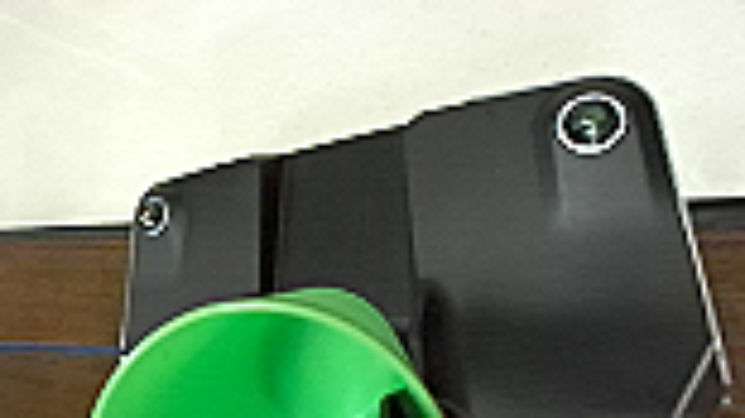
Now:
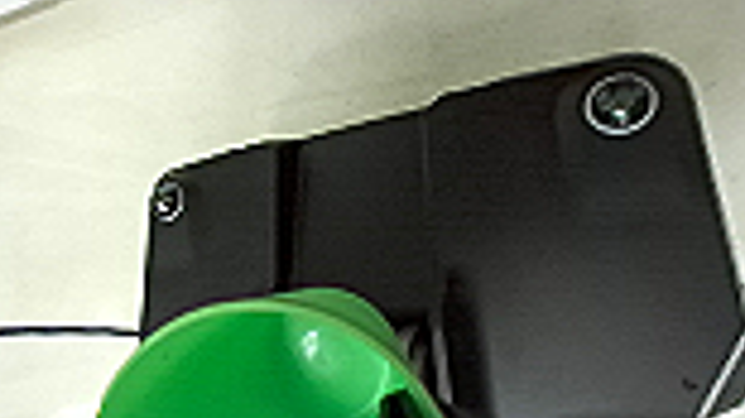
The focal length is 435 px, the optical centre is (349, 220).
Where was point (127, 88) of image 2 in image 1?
[114, 101]
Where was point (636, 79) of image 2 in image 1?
[606, 98]
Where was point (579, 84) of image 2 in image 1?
[552, 102]
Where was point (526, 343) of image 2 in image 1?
[503, 353]
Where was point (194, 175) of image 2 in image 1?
[179, 189]
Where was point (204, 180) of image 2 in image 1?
[189, 194]
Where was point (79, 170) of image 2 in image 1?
[63, 181]
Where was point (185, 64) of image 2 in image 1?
[173, 78]
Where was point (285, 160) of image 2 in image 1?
[270, 175]
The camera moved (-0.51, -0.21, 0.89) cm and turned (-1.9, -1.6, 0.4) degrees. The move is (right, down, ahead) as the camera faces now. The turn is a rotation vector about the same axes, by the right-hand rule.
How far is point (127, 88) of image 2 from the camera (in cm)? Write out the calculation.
Match in image 1: (114, 101)
Lens distortion: small
Without the rotation = (114, 101) rotated by (1.9, 1.6, -0.4) degrees = (126, 89)
Disparity in x = 126 - 127 = -1 px, too small to triangulate
Depth ≈ 107.8 cm
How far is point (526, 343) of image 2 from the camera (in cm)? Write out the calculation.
Match in image 1: (503, 353)
Lens distortion: small
Without the rotation = (503, 353) rotated by (1.9, 1.6, -0.4) degrees = (516, 338)
Disparity in x = 516 - 526 = -10 px
Pixels from centre = 516 - 349 = 167 px
Depth = (focal length · move right - pixels from centre · move ahead) / disparity = (435 · (-0.51) - 167 · 0.89) / (-10) = (-221.85 - 148.63) / (-10) = -370.48 / (-10) = 37.0 cm
